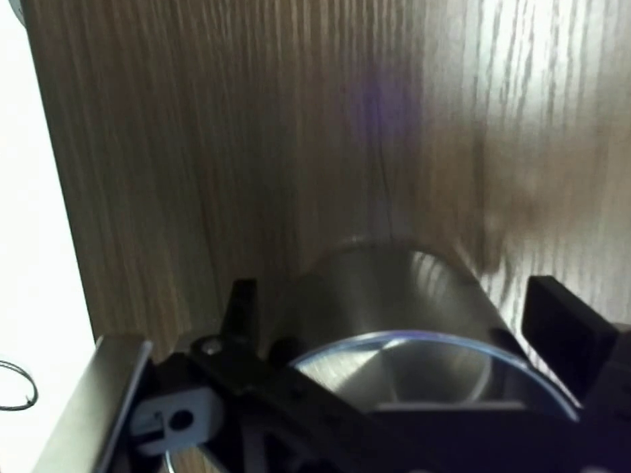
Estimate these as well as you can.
What distance separates the spot at pixel (629, 191) from the spot at pixel (623, 257)?
A. 0.023 m
B. 0.050 m
A
Is the spot at pixel (405, 220) less than 0.38 m away from where the picture was taken?
A. No
B. Yes
B
Quick one: depth of the spot at pixel (324, 241)?
A. 0.111 m
B. 0.068 m
C. 0.180 m
C
What's the camera depth reading for the spot at pixel (623, 257)?
A. 0.095 m
B. 0.052 m
C. 0.173 m
C
